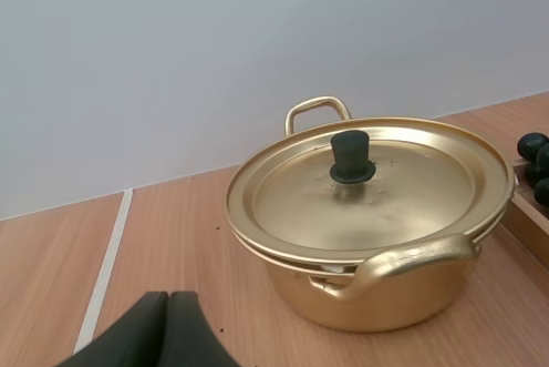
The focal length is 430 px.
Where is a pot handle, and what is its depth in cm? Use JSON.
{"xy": [452, 250], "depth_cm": 18.0}
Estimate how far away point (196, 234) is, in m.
0.400
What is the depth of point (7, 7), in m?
0.401
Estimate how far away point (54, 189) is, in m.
0.513
